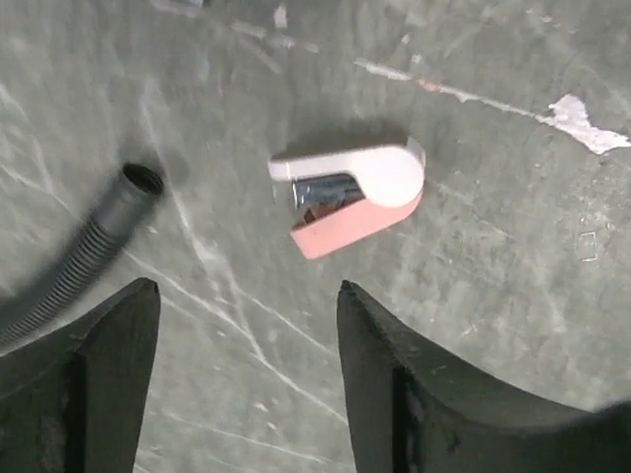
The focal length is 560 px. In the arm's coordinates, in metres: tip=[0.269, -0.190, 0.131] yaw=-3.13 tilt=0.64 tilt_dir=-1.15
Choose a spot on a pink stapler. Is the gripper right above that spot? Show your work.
Pink stapler: at (359, 185)
Spot straight below the gripper: (318, 200)
Error right in the picture ≈ 0.016 m
Error up in the picture ≈ 0.007 m
Picture right, in the arm's axes = (cos(yaw), sin(yaw)) = (cos(-3.13), sin(-3.13)) = (-1.000, -0.012)
Picture up, in the arm's axes = (-sin(yaw), cos(yaw)) = (0.012, -1.000)
Move = error right × picture right + error up × picture up = 0.016 × (-1.000, -0.012) + 0.007 × (0.012, -1.000) = (-0.016, -0.007) m
Target = tip + move = (0.269, -0.190) + (-0.016, -0.007) = (0.253, -0.197) m
Distance to move = √((-0.016)² + (-0.007)²) = 0.017 m
Lined up (within 0.02 m)? 0.017 < 0.02, so yes
